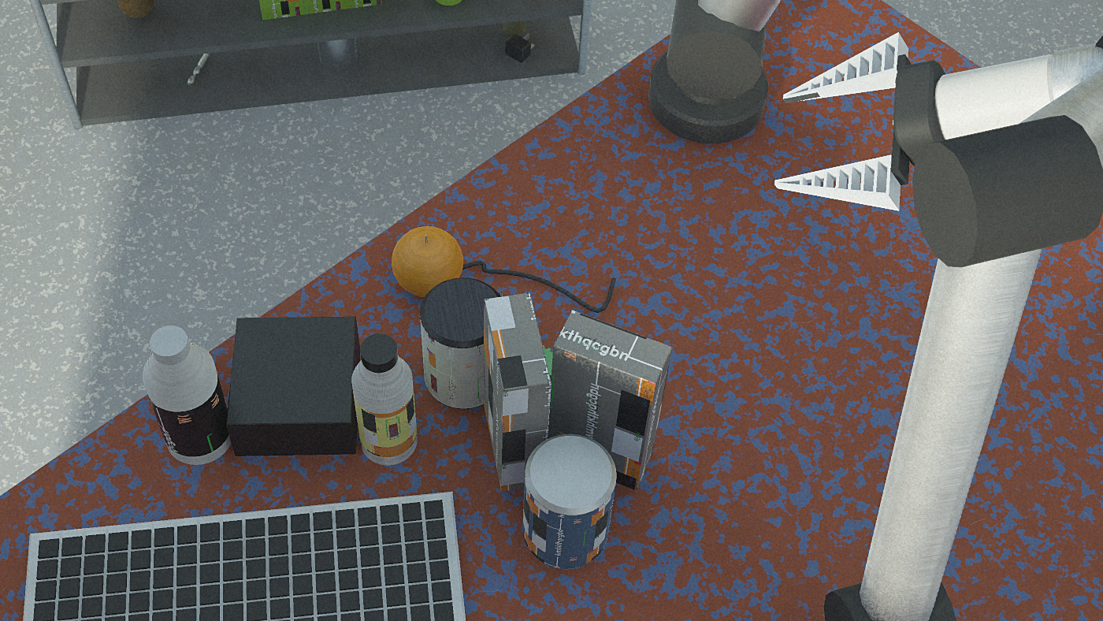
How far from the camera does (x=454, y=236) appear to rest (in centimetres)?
143.5

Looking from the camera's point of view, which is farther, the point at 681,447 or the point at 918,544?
the point at 681,447

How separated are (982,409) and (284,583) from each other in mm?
608

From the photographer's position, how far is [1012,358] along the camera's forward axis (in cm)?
137.6

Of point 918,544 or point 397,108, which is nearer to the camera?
point 918,544

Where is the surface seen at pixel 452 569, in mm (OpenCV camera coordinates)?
(-83, 218, 1218)

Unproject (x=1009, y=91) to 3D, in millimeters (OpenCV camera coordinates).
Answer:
(304, -145, 961)

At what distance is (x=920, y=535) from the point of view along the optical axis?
0.956 m

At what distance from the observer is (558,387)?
119.8 centimetres

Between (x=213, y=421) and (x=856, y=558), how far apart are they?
56.6 cm

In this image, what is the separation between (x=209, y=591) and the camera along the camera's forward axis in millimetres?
1195

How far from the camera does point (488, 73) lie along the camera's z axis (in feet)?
8.248

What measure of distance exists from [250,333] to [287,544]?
0.644ft

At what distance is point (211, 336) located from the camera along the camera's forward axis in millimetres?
2202

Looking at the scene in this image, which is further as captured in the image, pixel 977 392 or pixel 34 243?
pixel 34 243

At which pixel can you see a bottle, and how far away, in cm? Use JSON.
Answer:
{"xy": [384, 402], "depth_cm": 120.0}

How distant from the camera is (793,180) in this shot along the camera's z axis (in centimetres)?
104.9

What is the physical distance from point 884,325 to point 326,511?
1.830 ft

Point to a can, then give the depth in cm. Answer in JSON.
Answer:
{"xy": [568, 500], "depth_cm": 115.1}
